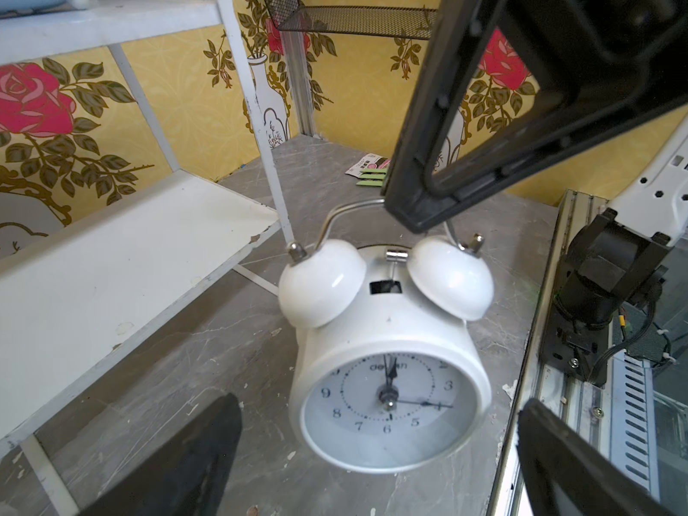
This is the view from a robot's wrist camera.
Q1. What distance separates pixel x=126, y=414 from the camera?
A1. 0.361 metres.

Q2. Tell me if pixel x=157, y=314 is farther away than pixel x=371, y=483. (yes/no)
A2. No.

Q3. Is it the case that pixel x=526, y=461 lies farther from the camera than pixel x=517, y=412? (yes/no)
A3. No.

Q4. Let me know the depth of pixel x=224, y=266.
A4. 0.278 metres.

